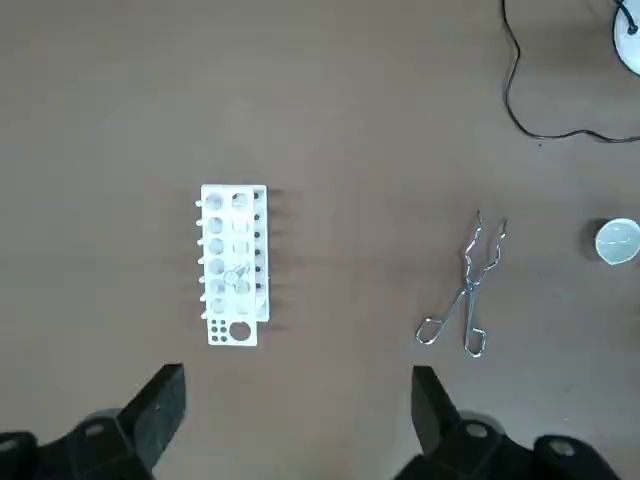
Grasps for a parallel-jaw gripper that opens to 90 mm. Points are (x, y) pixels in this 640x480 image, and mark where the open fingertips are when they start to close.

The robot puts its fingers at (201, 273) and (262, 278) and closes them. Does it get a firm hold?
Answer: Yes

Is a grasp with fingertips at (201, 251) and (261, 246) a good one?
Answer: Yes

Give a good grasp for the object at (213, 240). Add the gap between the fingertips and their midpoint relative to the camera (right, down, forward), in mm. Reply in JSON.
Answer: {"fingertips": [[201, 266], [262, 273]], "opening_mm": 89, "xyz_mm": [-129, 35, 558]}

